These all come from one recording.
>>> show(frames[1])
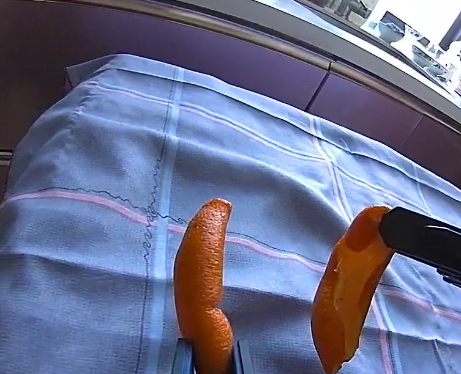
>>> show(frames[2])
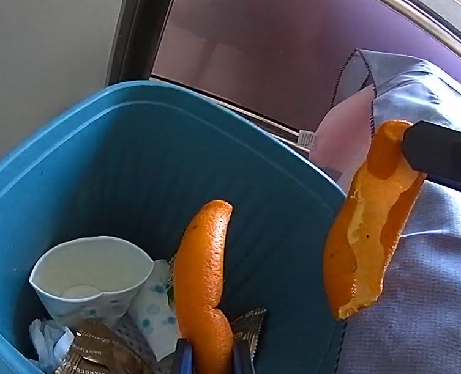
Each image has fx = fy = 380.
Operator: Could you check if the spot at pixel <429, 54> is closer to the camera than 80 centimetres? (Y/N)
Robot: Y
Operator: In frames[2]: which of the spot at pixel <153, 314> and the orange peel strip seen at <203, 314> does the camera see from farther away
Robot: the spot at pixel <153, 314>
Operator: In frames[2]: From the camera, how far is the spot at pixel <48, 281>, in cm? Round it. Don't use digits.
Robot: twenty-four centimetres
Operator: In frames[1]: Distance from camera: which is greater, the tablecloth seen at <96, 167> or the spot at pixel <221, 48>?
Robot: the spot at pixel <221, 48>
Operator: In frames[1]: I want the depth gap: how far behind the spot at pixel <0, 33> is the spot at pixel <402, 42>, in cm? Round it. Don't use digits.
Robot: eighty-six centimetres
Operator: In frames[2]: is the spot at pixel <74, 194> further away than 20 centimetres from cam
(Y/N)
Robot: Y
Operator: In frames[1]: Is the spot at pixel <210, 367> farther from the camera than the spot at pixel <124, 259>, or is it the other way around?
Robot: the spot at pixel <124, 259>
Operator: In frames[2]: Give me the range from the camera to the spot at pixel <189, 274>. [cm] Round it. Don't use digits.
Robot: twelve centimetres
